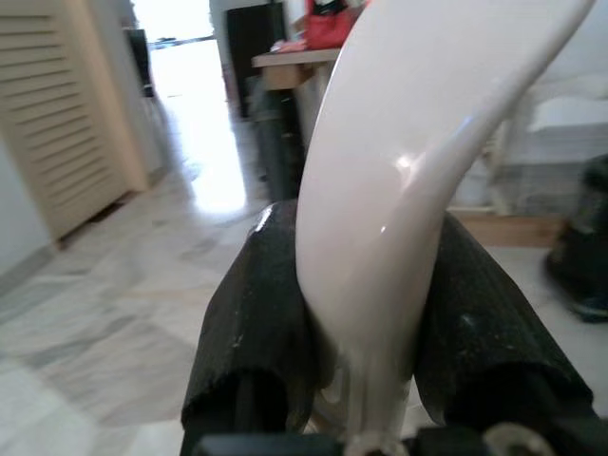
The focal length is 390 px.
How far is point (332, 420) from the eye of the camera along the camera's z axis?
0.237ft

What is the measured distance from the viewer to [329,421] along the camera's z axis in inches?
2.86

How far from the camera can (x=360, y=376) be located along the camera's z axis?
0.066 m

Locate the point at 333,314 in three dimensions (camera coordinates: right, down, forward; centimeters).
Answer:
(0.5, 1.5, 6.2)

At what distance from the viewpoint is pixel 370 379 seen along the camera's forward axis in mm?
67

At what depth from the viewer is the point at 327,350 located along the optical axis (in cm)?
6.6

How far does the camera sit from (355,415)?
0.231 ft

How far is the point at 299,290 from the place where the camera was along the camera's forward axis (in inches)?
2.52

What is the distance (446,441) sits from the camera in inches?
3.14

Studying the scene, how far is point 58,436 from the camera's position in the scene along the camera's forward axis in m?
0.909

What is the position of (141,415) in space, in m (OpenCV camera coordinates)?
(-0.404, 0.478, 0.931)

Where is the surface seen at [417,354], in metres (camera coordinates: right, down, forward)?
(0.021, 0.025, 0.070)
